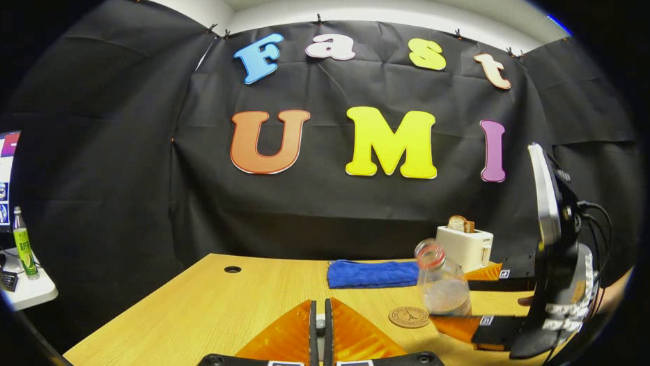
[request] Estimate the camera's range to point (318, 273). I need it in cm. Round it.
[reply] Roughly 56 centimeters.
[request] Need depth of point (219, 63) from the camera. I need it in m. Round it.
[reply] Roughly 0.82 meters.
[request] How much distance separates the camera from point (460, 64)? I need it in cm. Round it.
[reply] Roughly 75 centimeters.
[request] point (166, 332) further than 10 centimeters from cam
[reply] Yes.
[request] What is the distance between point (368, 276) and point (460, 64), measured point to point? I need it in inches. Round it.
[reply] Roughly 43 inches.
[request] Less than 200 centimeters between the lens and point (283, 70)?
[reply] Yes.
